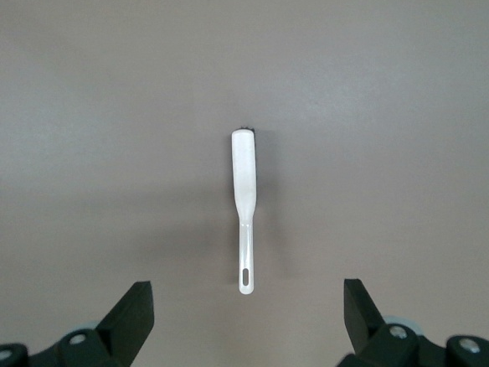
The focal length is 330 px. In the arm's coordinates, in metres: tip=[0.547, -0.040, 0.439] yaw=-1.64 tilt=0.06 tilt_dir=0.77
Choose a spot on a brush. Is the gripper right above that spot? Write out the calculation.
Brush: pixel (244, 172)
Spot straight below the gripper: (272, 180)
Gap right in the picture: about -0.046 m
Gap up in the picture: about 0.020 m
Picture right, in the arm's axes = (cos(yaw), sin(yaw)) = (cos(-1.64), sin(-1.64)) = (-0.069, -0.998)
Picture up, in the arm's axes = (-sin(yaw), cos(yaw)) = (0.998, -0.069)
Move = gap right * picture right + gap up * picture up = -0.046 * (-0.069, -0.998) + 0.020 * (0.998, -0.069) = (0.023, 0.045) m
Goal = tip + move = (0.547, -0.040) + (0.023, 0.045) = (0.570, 0.005) m
Length of the move = sqrt(0.023^2 + 0.045^2) = 0.051 m
Lined up (within 0.02 m)? 0.051 >= 0.02, so no
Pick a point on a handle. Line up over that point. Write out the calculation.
Handle: pixel (246, 274)
Spot straight below the gripper: (272, 180)
Gap right in the picture: about -0.045 m
Gap up in the picture: about -0.158 m
Picture right, in the arm's axes = (cos(yaw), sin(yaw)) = (cos(-1.64), sin(-1.64)) = (-0.069, -0.998)
Picture up, in the arm's axes = (-sin(yaw), cos(yaw)) = (0.998, -0.069)
Move = gap right * picture right + gap up * picture up = -0.045 * (-0.069, -0.998) + (-0.158) * (0.998, -0.069) = (-0.155, 0.056) m
Goal = tip + move = (0.547, -0.040) + (-0.155, 0.056) = (0.392, 0.016) m
Length of the move = sqrt((-0.155)^2 + 0.056^2) = 0.165 m
Lined up before moving (within 0.02 m)? 0.165 >= 0.02, so no
